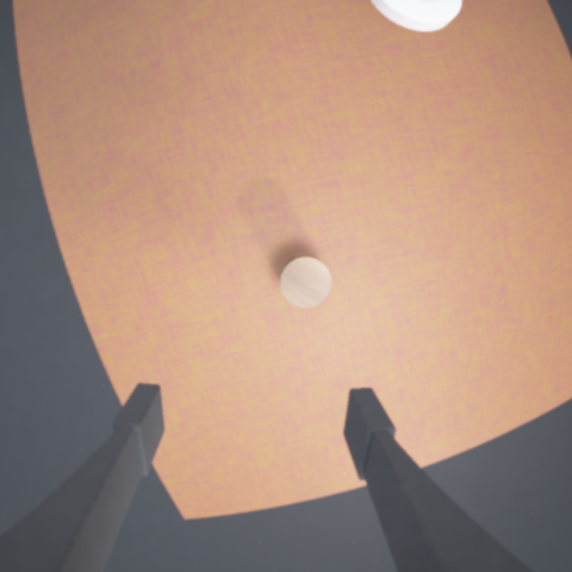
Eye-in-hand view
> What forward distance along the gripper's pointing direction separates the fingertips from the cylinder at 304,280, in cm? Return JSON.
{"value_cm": 14.9}
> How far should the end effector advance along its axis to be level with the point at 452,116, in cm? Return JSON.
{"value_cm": 17.7}
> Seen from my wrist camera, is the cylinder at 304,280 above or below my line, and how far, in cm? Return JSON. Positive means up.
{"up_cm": 1.7}
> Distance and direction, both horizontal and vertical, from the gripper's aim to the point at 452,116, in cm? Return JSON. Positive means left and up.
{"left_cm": -17.0, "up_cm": 15.9}
